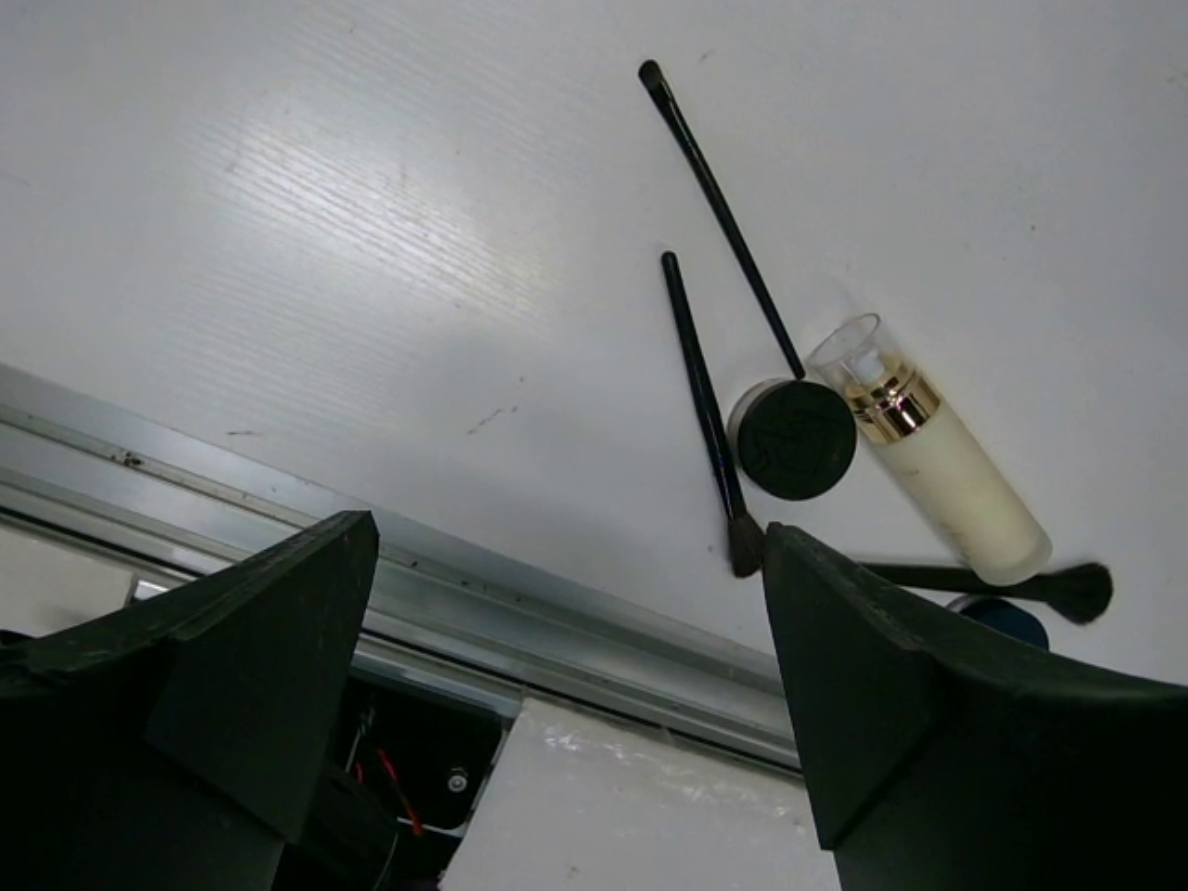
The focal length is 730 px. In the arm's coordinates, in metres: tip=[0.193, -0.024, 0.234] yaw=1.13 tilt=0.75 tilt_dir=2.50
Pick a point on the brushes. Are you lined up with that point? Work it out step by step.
Brushes: pixel (723, 206)
Where the gripper would land if lowered straight down: (502, 418)
Offset right in the picture ≈ 0.111 m
Offset up in the picture ≈ 0.107 m
Picture right, in the arm's axes = (cos(yaw), sin(yaw)) = (cos(1.13), sin(1.13)) = (0.427, 0.904)
Picture up, in the arm's axes = (-sin(yaw), cos(yaw)) = (-0.904, 0.427)
Move = offset right × picture right + offset up × picture up = 0.111 × (0.427, 0.904) + 0.107 × (-0.904, 0.427) = (-0.049, 0.146) m
Target = tip + move = (0.193, -0.024) + (-0.049, 0.146) = (0.144, 0.122) m
Length of the move = √((-0.049)² + 0.146²) = 0.154 m
Lined up (within 0.02 m)? 0.154 ≥ 0.02, so no
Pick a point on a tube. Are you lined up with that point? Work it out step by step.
Tube: pixel (947, 483)
Where the gripper would land if lowered straight down: (502, 418)
Offset right in the picture ≈ 0.228 m
Offset up in the picture ≈ -0.033 m
Picture right, in the arm's axes = (cos(yaw), sin(yaw)) = (cos(1.13), sin(1.13)) = (0.427, 0.904)
Picture up, in the arm's axes = (-sin(yaw), cos(yaw)) = (-0.904, 0.427)
Move = offset right × picture right + offset up × picture up = 0.228 × (0.427, 0.904) + (-0.033) × (-0.904, 0.427) = (0.127, 0.192) m
Target = tip + move = (0.193, -0.024) + (0.127, 0.192) = (0.320, 0.168) m
Length of the move = √(0.127² + 0.192²) = 0.230 m
Lined up (within 0.02 m)? 0.230 ≥ 0.02, so no
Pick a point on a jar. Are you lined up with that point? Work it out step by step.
Jar: pixel (797, 440)
Where the gripper would land if lowered straight down: (502, 418)
Offset right in the picture ≈ 0.147 m
Offset up in the picture ≈ -0.010 m
Picture right, in the arm's axes = (cos(yaw), sin(yaw)) = (cos(1.13), sin(1.13)) = (0.427, 0.904)
Picture up, in the arm's axes = (-sin(yaw), cos(yaw)) = (-0.904, 0.427)
Move = offset right × picture right + offset up × picture up = 0.147 × (0.427, 0.904) + (-0.010) × (-0.904, 0.427) = (0.072, 0.129) m
Target = tip + move = (0.193, -0.024) + (0.072, 0.129) = (0.265, 0.105) m
Length of the move = √(0.072² + 0.129²) = 0.148 m
Lined up (within 0.02 m)? 0.148 ≥ 0.02, so no
